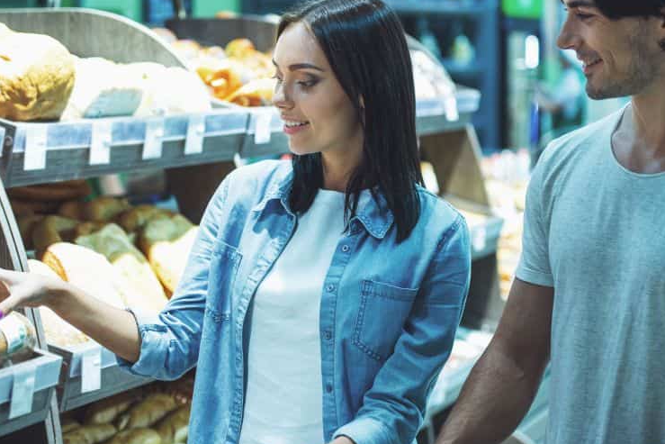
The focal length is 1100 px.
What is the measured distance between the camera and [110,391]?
2.40 m

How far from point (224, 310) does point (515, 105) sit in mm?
9070

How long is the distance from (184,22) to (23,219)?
1583 millimetres

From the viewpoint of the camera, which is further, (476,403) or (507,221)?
(507,221)

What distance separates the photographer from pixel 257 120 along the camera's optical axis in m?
2.98

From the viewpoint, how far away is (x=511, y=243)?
179 inches

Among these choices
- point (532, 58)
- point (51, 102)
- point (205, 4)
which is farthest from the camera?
point (532, 58)

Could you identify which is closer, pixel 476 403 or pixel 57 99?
pixel 476 403

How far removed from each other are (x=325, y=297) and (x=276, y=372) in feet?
0.53

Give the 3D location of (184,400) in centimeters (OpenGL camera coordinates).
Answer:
(-41, -49, -301)

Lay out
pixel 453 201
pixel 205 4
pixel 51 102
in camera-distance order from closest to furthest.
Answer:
pixel 51 102 < pixel 453 201 < pixel 205 4

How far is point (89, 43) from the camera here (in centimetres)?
326

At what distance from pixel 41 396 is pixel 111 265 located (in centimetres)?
68

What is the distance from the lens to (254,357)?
6.35 feet

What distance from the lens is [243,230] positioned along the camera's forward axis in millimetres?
2014

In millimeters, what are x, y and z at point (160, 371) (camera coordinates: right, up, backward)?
(-324, -281, -2069)

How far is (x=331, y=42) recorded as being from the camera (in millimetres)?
1881

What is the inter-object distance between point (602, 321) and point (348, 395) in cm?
46

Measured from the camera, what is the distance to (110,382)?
2372 millimetres

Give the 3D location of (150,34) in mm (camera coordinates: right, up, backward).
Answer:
(-532, 547, -3213)

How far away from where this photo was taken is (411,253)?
74.6 inches

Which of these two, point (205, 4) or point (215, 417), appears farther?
point (205, 4)

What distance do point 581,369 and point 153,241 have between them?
1586 millimetres
